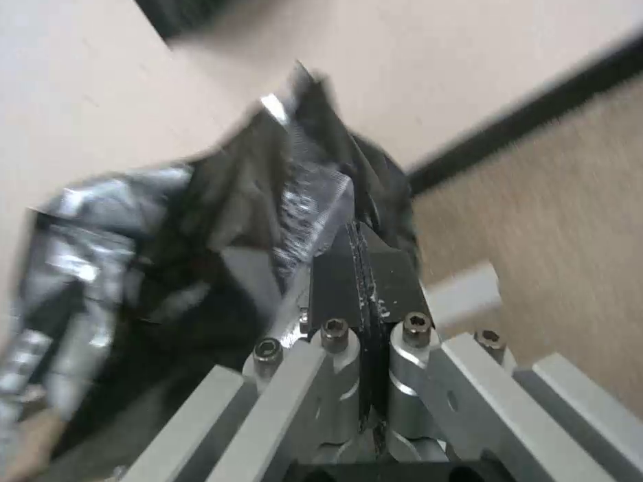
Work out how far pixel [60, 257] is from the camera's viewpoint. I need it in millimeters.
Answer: The camera is 226 millimetres from pixel [60, 257].
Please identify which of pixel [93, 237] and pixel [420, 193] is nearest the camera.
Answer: Closer: pixel [93, 237]
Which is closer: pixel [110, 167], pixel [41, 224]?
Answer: I'd say pixel [41, 224].
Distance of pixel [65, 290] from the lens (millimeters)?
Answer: Roughly 226 millimetres from the viewpoint.
